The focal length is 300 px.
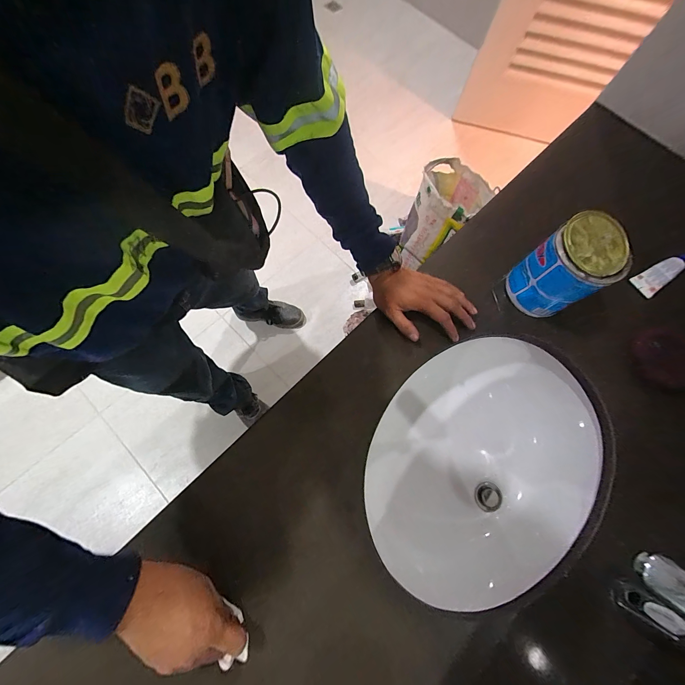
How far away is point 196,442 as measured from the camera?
1.20 m

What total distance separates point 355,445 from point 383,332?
18.6 centimetres

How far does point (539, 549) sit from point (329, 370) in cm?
49.3

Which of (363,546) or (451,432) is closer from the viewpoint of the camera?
(363,546)

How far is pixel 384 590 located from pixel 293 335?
1.05 meters

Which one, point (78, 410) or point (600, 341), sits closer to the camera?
point (600, 341)

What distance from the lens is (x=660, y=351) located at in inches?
19.45

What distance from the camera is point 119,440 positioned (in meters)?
1.19

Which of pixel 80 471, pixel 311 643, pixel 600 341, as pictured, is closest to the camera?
pixel 311 643

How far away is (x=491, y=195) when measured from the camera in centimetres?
109.0

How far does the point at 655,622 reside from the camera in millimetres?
363

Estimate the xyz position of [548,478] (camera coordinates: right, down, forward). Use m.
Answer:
(0.393, 0.259, 0.566)

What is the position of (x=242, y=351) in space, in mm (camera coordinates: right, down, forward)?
(-442, 39, 1317)

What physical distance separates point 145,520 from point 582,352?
1.43 meters

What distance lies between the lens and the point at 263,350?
4.334 feet

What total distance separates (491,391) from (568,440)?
0.15 metres

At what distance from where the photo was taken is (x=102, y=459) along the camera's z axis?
115.4cm

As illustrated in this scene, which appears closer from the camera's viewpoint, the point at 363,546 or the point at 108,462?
the point at 363,546

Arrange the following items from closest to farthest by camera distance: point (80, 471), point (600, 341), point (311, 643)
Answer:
point (311, 643)
point (600, 341)
point (80, 471)

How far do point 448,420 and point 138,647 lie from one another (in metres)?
0.56

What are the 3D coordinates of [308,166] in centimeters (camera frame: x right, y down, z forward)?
(-4.8, -25.0, 42.1)

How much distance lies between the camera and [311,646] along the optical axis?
37.9 centimetres

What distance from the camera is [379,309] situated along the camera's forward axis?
50.8 cm
